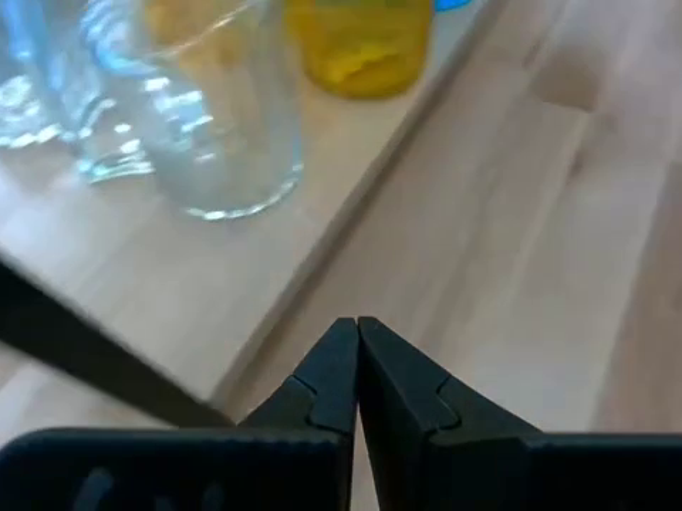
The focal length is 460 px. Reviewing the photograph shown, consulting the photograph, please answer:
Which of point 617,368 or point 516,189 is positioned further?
point 516,189

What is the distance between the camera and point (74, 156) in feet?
0.672

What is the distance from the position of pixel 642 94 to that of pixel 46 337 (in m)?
0.320

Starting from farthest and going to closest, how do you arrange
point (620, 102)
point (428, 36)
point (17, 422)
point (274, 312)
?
point (620, 102)
point (428, 36)
point (17, 422)
point (274, 312)

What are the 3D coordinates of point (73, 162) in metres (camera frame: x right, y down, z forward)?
(-0.122, -0.042, 0.203)

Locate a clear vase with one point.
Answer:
[216, 128]

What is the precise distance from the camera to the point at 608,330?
0.656ft

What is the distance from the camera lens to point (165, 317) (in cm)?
16.1

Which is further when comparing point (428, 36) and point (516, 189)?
point (516, 189)

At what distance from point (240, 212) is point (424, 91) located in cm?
10.7

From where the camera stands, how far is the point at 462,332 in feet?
0.662

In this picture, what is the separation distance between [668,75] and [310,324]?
0.260 m

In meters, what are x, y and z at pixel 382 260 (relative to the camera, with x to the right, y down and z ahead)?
(0.020, 0.002, 0.222)

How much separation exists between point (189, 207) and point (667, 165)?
0.240 m

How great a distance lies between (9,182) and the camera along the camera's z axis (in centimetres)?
19.8

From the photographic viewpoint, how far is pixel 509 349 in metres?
0.197

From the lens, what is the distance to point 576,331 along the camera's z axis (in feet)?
0.656

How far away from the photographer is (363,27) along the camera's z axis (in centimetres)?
19.5
